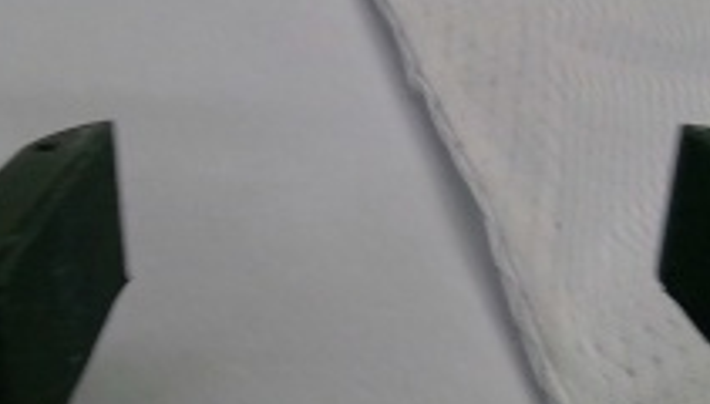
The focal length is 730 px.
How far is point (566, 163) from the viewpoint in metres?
0.211

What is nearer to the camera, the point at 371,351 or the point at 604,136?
the point at 371,351

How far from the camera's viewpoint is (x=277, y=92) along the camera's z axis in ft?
0.609

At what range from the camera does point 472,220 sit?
18.6 centimetres

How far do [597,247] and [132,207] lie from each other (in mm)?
120

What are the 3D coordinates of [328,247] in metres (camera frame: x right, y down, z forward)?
(-0.006, 0.010, 0.165)

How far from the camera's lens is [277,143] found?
176mm

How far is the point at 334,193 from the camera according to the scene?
0.174 metres

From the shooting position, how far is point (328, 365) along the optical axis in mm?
150

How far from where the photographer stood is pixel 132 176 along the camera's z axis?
156mm

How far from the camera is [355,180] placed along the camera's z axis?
0.588 ft

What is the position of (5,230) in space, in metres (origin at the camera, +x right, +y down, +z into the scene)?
(-0.033, 0.003, 0.068)

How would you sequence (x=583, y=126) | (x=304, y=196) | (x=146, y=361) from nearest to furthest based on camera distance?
(x=146, y=361) → (x=304, y=196) → (x=583, y=126)

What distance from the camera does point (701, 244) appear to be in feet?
0.307

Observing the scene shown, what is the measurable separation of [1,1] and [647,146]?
0.189m

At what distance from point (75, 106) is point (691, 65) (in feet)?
0.703

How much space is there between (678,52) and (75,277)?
0.248m

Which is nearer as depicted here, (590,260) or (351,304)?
(351,304)

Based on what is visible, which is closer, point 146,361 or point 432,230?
point 146,361

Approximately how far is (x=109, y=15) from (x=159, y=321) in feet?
0.273

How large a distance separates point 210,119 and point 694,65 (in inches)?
7.32

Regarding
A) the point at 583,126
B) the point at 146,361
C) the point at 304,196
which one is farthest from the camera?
the point at 583,126

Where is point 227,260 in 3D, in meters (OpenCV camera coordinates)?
(-0.027, 0.012, 0.154)
